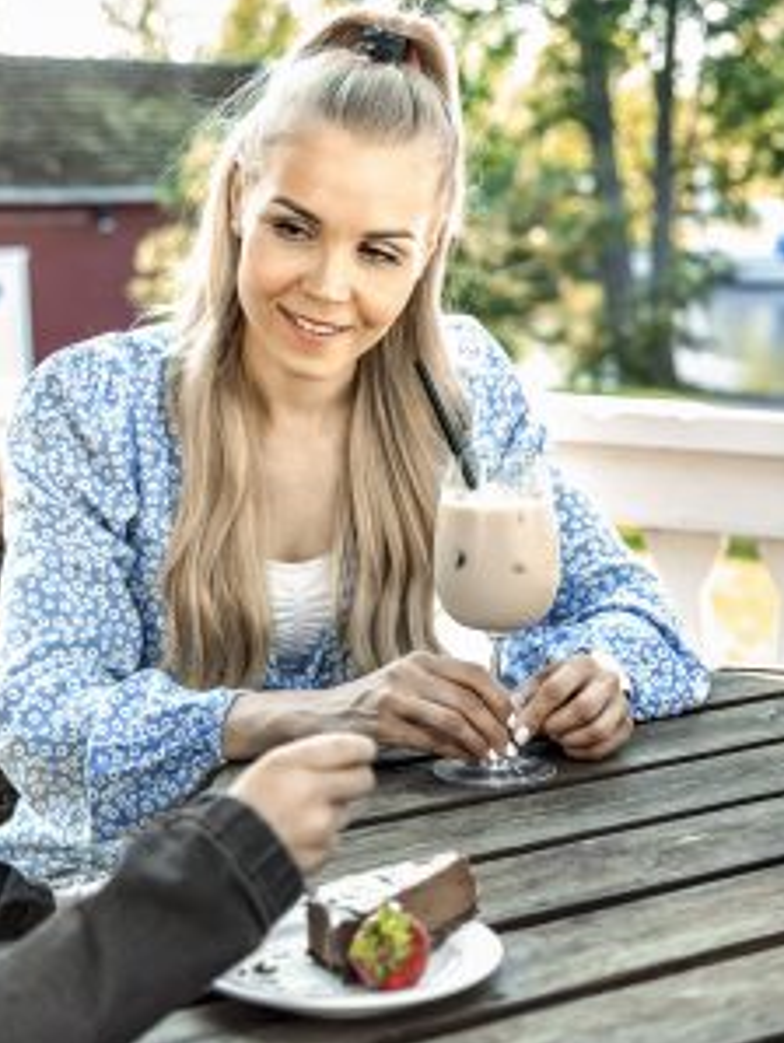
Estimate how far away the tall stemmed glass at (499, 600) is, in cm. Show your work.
Opposite edges: (496, 483), (496, 785)
Actual span ≈ 27.6 cm
Span in the image = 785 - 483 = 302 px
Focal length ≈ 2500 px
Depth = focal length × actual span / span in the image = 2500 × 27.6 / 302 = 228.5 cm
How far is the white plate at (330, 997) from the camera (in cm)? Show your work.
Opposite edges: (239, 964), (490, 978)
Actual span ≈ 15.7 cm
Span in the image = √((490 - 239)² + (978 - 964)²) = 251 px
Depth = focal length × actual span / span in the image = 2500 × 15.7 / 251 = 156.4 cm
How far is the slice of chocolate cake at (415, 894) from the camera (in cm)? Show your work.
Opposite edges: (307, 944), (476, 882)
Actual span ≈ 11.6 cm
Span in the image = √((476 - 307)² + (944 - 882)²) = 180 px
Depth = focal length × actual span / span in the image = 2500 × 11.6 / 180 = 161.1 cm
